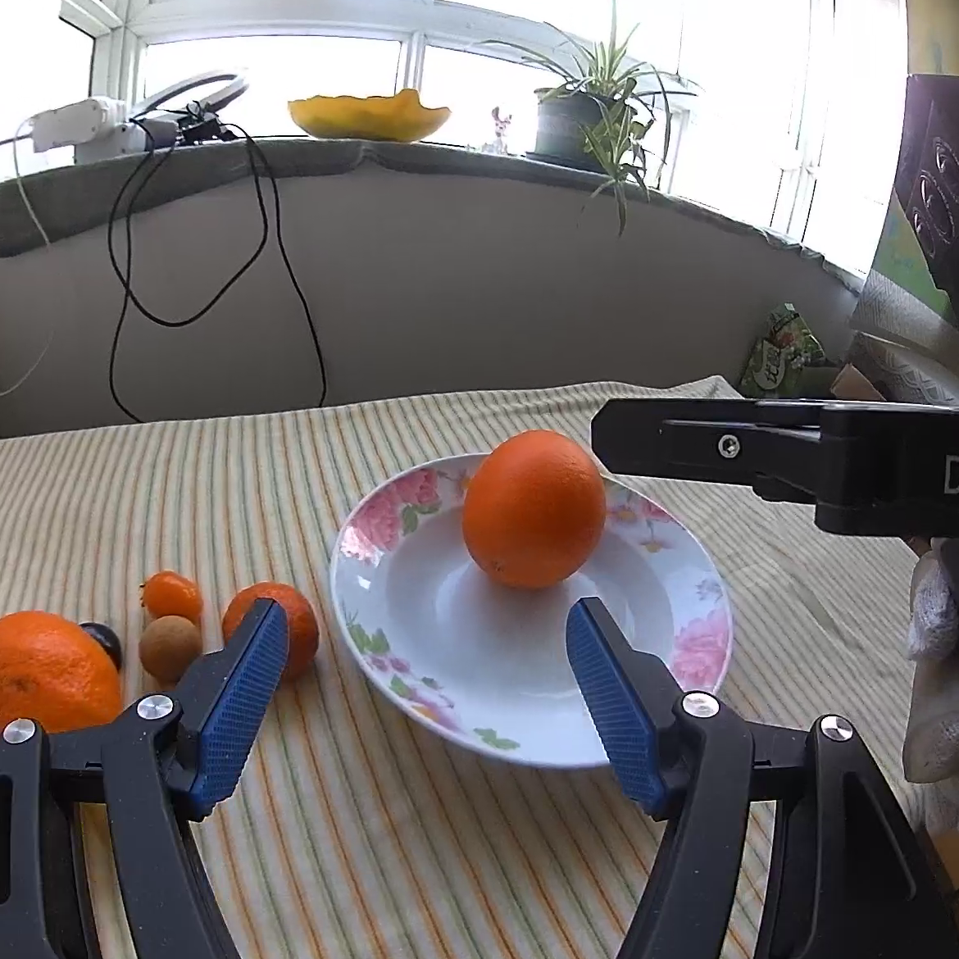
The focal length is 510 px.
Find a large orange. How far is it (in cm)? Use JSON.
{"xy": [533, 521], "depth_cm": 19.6}
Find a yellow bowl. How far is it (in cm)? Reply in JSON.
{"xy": [369, 115], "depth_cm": 41.8}
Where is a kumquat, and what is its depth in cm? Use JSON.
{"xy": [174, 595], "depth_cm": 18.7}
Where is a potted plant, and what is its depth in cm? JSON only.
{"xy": [590, 124], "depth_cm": 42.8}
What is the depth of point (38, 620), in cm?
12.9
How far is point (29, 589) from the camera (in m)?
0.190
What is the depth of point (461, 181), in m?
0.469
